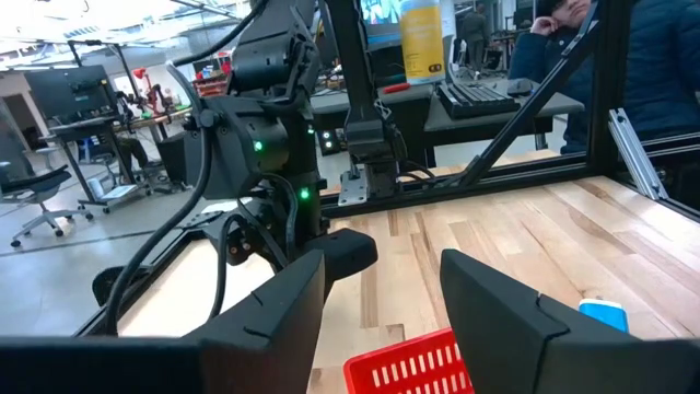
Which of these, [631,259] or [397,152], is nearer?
[631,259]

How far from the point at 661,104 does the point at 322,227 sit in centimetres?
124.3

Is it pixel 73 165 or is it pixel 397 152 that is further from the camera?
pixel 73 165

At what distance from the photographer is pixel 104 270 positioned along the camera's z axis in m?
0.498

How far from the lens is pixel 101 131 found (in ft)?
11.674

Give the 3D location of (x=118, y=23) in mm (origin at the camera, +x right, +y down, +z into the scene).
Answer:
(-2869, -2160, 4283)

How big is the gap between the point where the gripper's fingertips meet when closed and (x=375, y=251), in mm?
214

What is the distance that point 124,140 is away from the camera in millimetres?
3855

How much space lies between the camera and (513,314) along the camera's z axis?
67 mm

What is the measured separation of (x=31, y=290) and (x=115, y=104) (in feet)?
6.422

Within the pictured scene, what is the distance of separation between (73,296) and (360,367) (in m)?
2.803

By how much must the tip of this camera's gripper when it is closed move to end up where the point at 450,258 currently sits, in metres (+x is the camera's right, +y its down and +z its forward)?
(0.017, -0.003, -0.011)

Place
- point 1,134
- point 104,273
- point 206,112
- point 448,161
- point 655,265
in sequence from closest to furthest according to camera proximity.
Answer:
point 206,112 < point 655,265 < point 104,273 < point 448,161 < point 1,134

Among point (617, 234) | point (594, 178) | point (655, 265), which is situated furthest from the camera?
point (594, 178)

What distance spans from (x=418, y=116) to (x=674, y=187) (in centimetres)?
51.4

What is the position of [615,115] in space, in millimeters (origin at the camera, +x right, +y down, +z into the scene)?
(399, -129, 533)

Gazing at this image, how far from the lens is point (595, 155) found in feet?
1.860

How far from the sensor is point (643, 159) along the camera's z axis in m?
0.507

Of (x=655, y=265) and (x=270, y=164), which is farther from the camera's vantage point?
(x=655, y=265)

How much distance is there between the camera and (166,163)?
381.9cm

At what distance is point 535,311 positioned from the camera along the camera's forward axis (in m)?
0.067

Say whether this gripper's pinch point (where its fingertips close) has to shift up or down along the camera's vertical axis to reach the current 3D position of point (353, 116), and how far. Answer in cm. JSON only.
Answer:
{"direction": "up", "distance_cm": 14.7}

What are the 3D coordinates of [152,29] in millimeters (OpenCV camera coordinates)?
(-2529, -2157, 4418)

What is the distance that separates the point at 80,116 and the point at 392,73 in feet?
12.357

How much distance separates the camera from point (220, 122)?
24.8 cm

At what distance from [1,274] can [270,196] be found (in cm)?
377.6

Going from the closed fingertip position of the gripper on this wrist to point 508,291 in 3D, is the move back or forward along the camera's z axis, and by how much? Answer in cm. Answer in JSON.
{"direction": "back", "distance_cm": 3.4}
